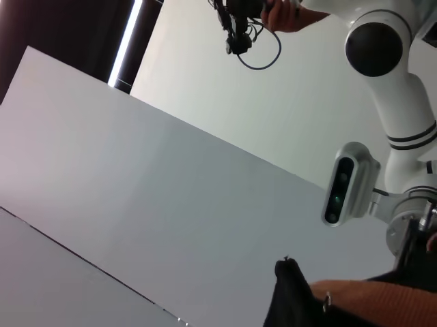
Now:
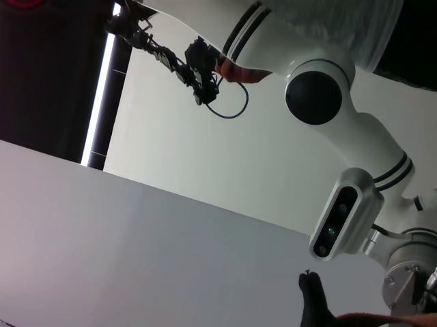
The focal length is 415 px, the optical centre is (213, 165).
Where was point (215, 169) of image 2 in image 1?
[236, 117]
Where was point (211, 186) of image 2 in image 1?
[229, 132]
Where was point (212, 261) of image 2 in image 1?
[223, 201]
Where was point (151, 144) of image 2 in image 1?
[177, 81]
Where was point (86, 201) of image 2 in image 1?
[111, 124]
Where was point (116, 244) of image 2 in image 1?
[135, 170]
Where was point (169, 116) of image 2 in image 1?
[199, 55]
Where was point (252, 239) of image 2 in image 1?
[265, 188]
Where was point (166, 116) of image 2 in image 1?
[197, 54]
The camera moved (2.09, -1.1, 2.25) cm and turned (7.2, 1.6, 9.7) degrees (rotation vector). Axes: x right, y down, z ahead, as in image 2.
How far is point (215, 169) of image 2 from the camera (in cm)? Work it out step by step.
Match in image 1: (236, 117)
Lens distortion: small
With the camera's turn undone = (236, 117) rotated by (-7.2, -1.6, -9.7) degrees = (220, 167)
Parallax in x = 220 - 215 = 5 px, too small to triangulate
Depth ≈ 165.2 cm
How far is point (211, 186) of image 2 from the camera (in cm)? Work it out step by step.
Match in image 1: (229, 132)
Lens distortion: small
With the camera's turn undone = (229, 132) rotated by (-7.2, -1.6, -9.7) degrees = (216, 183)
Parallax in x = 216 - 211 = 5 px, too small to triangulate
Depth ≈ 165.8 cm
